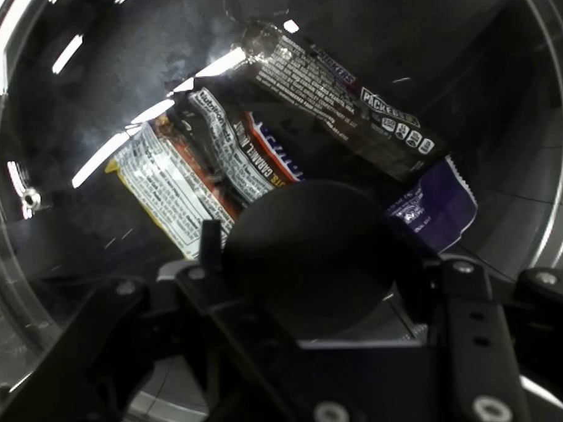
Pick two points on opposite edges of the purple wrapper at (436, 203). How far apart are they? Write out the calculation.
True size ≈ 4.0 cm
Opposite edges: (416, 183), (463, 231)
Size in the image = sqrt((463 - 416)^2 + (231 - 183)^2) = 67 px
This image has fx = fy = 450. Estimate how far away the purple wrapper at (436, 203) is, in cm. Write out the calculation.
Depth = focal length * true size / size in the image = 450 * 4.0 / 67 = 26.9 cm
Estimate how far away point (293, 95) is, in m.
0.23
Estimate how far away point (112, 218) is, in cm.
26.2
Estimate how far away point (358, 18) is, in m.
0.24
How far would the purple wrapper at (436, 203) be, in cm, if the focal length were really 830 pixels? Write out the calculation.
Depth = focal length * true size / size in the image = 830 * 4.0 / 67 = 49.6 cm
